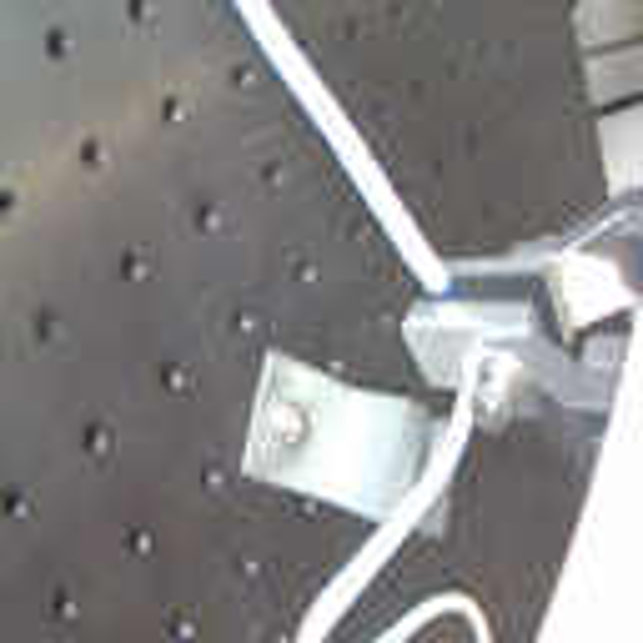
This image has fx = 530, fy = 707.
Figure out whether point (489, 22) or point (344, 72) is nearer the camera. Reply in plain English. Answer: Of point (489, 22) and point (344, 72), the one nearer the lens is point (344, 72).
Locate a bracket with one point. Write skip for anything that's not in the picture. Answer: (354, 439)
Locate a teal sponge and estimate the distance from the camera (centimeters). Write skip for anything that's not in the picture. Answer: skip
